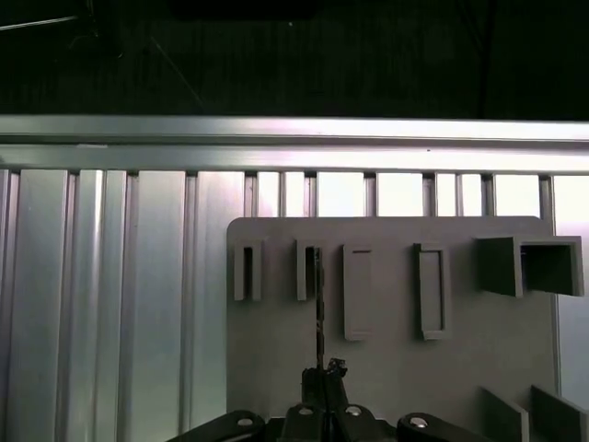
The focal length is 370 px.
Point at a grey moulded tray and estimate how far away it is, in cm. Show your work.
Pixel: (426, 329)
Edge pixels: (227, 329), (554, 329)
Apparent span = 554 - 227 = 327 px
Physical span ≈ 21.2 cm
Depth = focal length · physical span / apparent span = 370 · 21.2 / 327 = 24.0 cm
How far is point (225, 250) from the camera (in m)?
0.237
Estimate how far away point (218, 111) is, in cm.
105.1
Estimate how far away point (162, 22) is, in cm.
106.8
